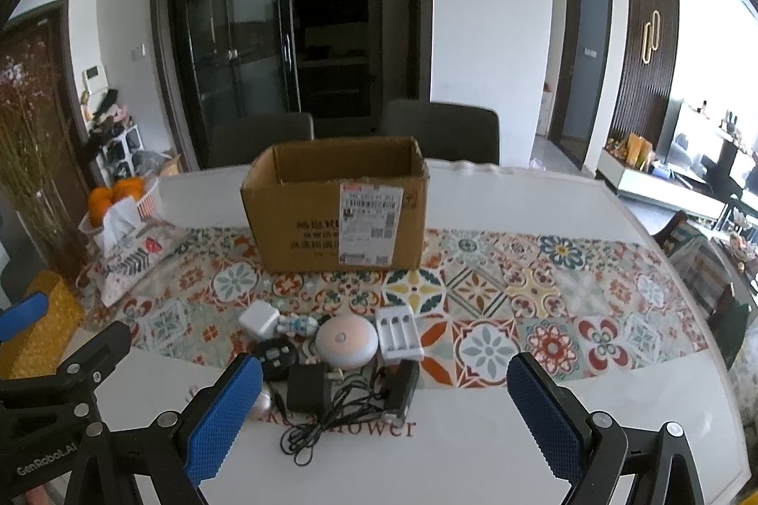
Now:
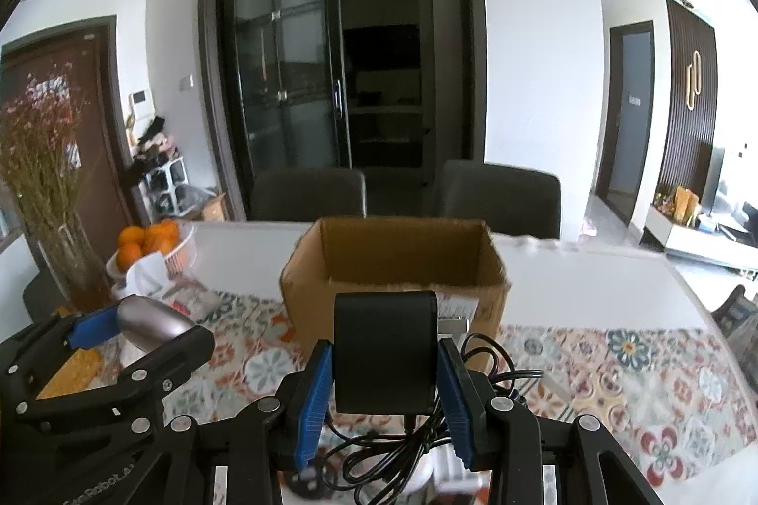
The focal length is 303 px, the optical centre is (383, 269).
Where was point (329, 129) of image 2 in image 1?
[279, 83]
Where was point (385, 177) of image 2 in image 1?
[334, 126]
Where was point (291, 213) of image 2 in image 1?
[246, 158]
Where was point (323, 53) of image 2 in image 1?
[272, 11]
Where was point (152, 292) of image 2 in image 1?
[126, 234]
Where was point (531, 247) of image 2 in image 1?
[468, 170]
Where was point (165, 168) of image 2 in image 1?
[120, 138]
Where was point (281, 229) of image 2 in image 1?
[237, 171]
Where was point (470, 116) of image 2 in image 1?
[416, 62]
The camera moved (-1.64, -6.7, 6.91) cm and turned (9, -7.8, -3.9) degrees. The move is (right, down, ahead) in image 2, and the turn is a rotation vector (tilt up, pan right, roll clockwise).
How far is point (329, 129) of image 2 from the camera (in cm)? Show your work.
In image 1: (279, 83)
Lens distortion: too large to triangulate
Depth: about 152.7 cm
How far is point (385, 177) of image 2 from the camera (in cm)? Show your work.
In image 1: (334, 126)
Lens distortion: too large to triangulate
Depth: about 280.7 cm
